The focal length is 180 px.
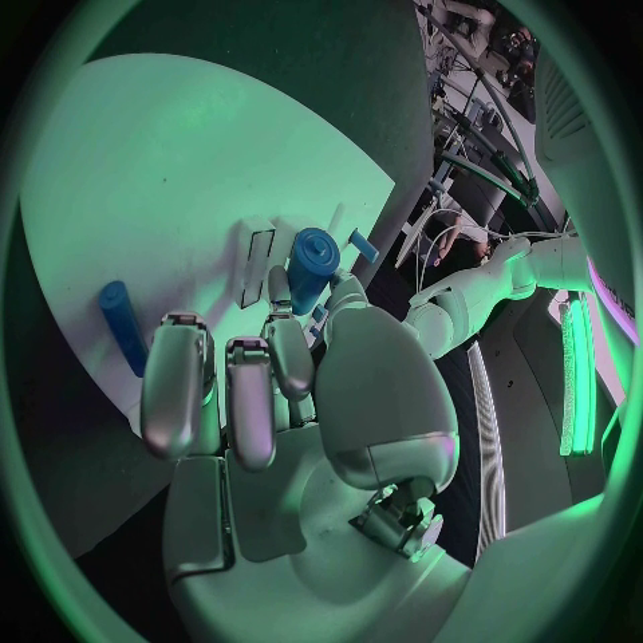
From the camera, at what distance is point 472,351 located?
230.5 cm

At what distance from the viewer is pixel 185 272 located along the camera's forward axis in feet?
0.283

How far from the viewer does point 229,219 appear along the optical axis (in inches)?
3.60

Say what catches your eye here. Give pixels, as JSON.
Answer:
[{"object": "board", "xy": [161, 174]}, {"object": "thinner blue cylinder", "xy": [121, 326]}]

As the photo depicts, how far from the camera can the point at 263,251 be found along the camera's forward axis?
11.4 cm

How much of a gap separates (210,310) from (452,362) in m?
2.613

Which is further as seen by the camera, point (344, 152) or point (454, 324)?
point (454, 324)

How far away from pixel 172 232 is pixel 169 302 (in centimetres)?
3.6

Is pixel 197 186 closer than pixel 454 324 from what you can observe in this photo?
Yes

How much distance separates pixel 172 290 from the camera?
0.275ft

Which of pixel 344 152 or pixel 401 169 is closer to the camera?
pixel 344 152

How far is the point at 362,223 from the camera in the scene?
0.250m

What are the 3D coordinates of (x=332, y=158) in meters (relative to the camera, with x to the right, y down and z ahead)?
(0.013, -0.105, 0.124)

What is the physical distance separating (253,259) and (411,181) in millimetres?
422

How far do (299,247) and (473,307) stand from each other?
358mm

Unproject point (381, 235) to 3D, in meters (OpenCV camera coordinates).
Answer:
(0.154, -0.165, 0.399)

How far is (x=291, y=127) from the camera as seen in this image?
82 mm

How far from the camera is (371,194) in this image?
0.219 m
